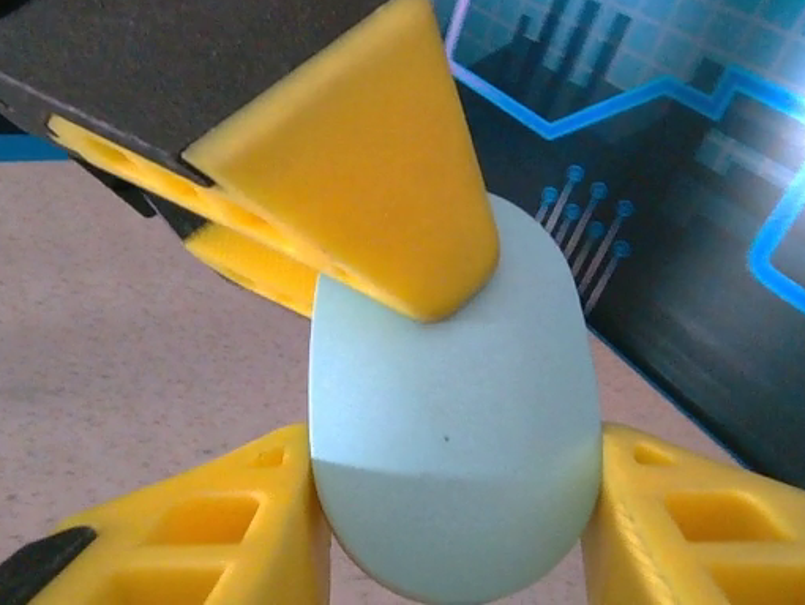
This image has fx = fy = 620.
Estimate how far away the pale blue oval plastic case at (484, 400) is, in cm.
8.3
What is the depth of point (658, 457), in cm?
7.9
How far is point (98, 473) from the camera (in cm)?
36.6
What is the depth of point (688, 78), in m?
0.58
